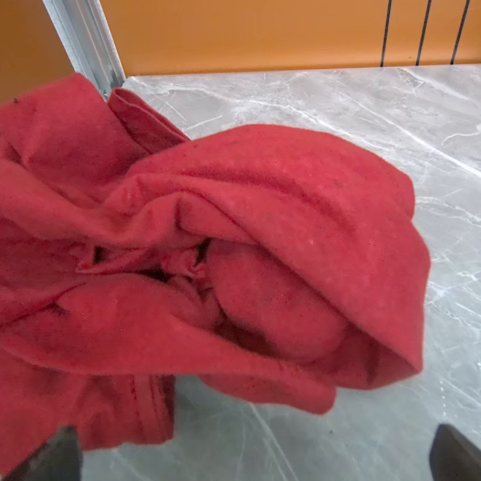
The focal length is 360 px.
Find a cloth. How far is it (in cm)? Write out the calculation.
Pixel: (15, 286)
Opposite edges: (74, 76), (143, 442)
Size in the image = sqrt((143 - 74)^2 + (442 - 76)^2) = 372 px
Real size ≈ 16.2 cm
Distance = focal length * real size / size in the image = 360 * 16.2 / 372 = 15.7 cm
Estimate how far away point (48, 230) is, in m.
0.128
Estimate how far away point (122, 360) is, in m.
0.123
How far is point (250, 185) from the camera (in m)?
0.142
